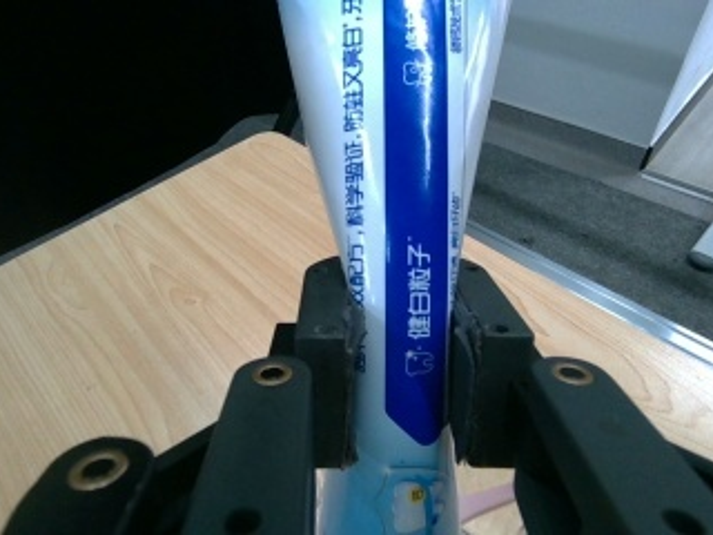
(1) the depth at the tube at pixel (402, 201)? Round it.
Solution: Looks like 8 cm.
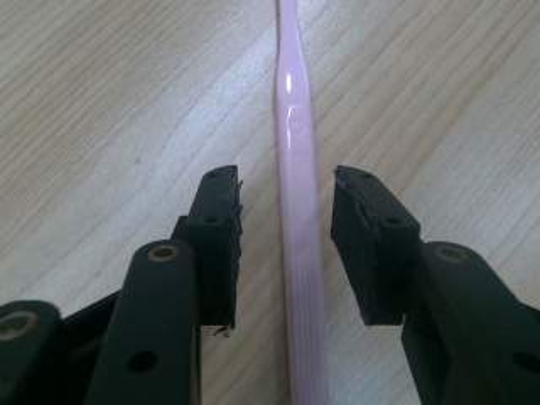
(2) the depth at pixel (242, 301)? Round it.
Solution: Looks like 13 cm.
